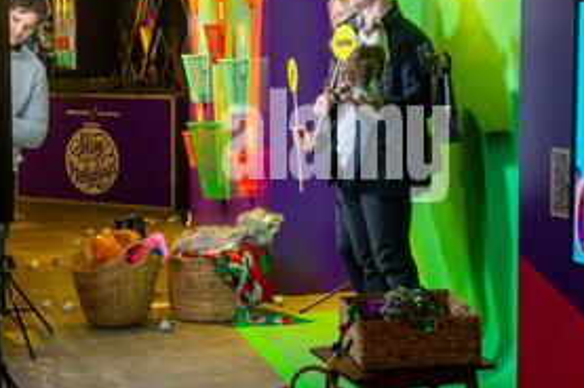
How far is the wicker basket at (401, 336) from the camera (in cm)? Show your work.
Edges: (343, 334), (481, 327)
Physical span ≈ 36.7 cm
Span in pixels = √((481 − 343)² + (334 − 327)²) = 138 px
Focal length ≈ 1250 px
Depth = focal length × physical span / span in pixels = 1250 × 36.7 / 138 = 332.4 cm
